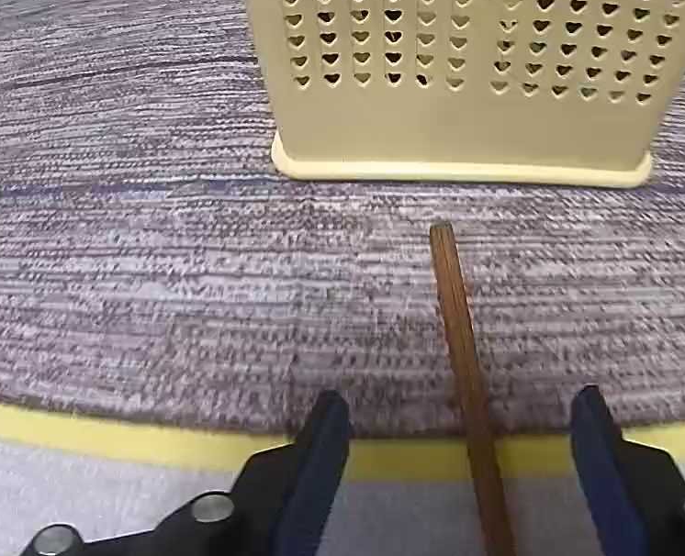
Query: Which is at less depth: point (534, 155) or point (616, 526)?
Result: point (616, 526)
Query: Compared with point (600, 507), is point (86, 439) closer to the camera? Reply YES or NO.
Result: NO
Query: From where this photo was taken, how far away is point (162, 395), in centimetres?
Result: 14.8
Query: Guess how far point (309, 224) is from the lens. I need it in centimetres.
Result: 17.6
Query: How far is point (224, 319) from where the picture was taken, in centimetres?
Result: 16.0
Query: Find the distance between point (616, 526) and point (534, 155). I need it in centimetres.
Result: 12.5
